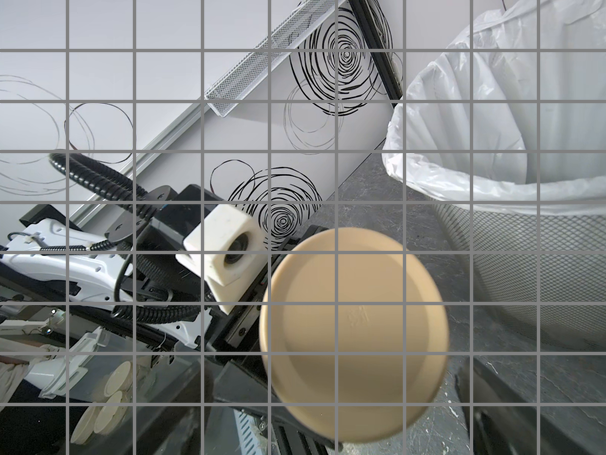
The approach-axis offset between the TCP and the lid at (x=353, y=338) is 0.9 centimetres.
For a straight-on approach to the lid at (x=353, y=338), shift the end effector 0.6 centimetres to the right and 0.7 centimetres up.
